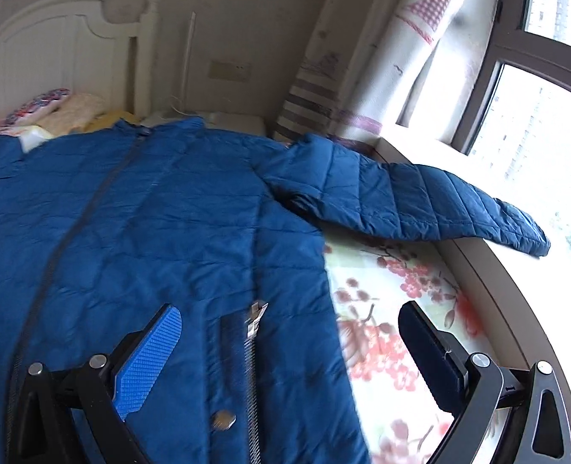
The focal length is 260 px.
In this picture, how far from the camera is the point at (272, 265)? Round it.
Depth: 22 centimetres.
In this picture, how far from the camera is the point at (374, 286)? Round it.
Depth: 26 centimetres.
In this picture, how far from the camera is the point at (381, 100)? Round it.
Depth: 43 centimetres.
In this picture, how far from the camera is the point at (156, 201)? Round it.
Depth: 25 centimetres.
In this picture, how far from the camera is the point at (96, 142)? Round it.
Depth: 34 centimetres.
